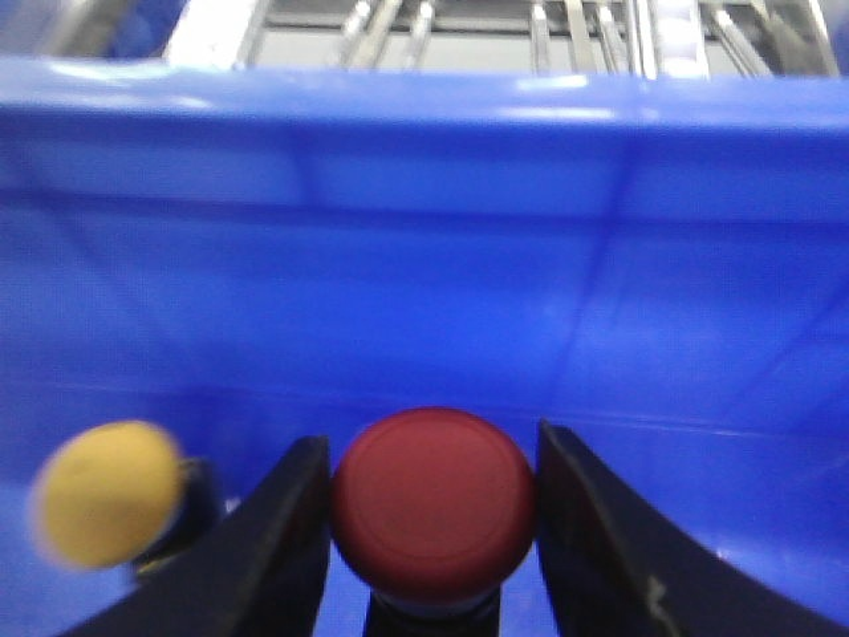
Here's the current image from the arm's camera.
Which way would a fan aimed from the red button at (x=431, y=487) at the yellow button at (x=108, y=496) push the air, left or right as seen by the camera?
left
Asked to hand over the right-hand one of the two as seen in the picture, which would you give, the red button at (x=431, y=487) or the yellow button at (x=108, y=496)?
the red button
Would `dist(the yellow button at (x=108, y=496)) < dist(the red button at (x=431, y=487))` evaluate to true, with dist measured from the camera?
no
